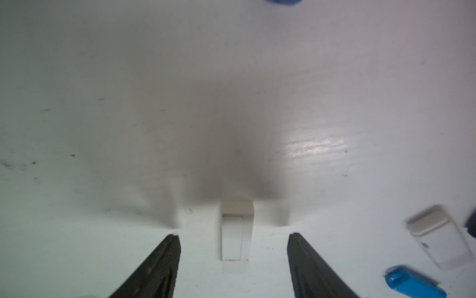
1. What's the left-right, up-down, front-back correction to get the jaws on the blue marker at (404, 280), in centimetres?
right by 12.1, down by 4.7, forward by 0.4
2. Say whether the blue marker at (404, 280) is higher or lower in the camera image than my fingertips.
lower
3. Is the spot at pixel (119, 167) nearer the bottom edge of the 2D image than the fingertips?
no
